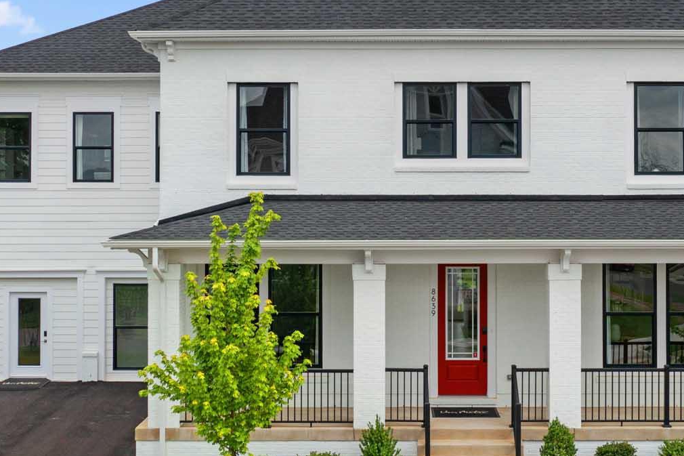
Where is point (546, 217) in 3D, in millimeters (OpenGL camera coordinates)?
(3530, 197, -11925)

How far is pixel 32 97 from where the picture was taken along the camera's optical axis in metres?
17.2

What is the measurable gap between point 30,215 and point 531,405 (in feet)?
39.9

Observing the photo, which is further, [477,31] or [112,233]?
[112,233]

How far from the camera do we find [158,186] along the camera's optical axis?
16.1 meters

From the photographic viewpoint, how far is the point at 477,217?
12036mm

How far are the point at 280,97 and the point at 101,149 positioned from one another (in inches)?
227

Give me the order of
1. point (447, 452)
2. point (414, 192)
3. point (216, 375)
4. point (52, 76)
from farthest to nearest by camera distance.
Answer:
point (52, 76) → point (414, 192) → point (447, 452) → point (216, 375)

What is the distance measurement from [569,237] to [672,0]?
20.0 ft

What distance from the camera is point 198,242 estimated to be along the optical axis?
11.2 metres

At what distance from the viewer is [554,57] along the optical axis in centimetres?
1291

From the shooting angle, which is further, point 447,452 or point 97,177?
point 97,177

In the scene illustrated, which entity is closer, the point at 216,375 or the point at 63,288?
the point at 216,375

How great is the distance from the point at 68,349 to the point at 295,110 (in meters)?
8.42

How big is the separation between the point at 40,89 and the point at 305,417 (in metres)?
10.3

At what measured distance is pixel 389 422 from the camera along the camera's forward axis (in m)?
12.0

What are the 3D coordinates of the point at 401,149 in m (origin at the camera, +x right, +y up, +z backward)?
(1.16, 1.51, -13.35)

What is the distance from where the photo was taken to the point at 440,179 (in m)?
13.2

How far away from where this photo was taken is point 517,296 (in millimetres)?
12666

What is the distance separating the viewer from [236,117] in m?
13.6

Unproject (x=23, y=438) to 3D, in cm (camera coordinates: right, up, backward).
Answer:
(-588, -389, -1410)

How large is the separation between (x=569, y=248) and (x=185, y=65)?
7.78 m

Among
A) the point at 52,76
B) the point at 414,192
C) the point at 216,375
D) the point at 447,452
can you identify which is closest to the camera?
the point at 216,375
